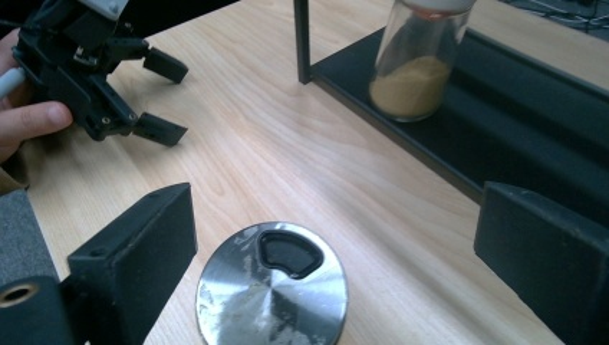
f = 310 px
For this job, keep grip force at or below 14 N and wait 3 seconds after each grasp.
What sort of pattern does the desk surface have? It has a light wood grain pattern.
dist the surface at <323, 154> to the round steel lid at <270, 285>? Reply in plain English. That's roughly 17.6 centimetres.
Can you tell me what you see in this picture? I see a desk with a round silver metal disc in it, a clear jar of tan contents on a black surface, and a hand near a black gripper-like device.
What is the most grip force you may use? I may use at most 14 N of grip force.
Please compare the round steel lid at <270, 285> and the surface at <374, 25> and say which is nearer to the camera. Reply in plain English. The round steel lid at <270, 285> is the nearer one.
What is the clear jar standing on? A flat black shelf or tray.
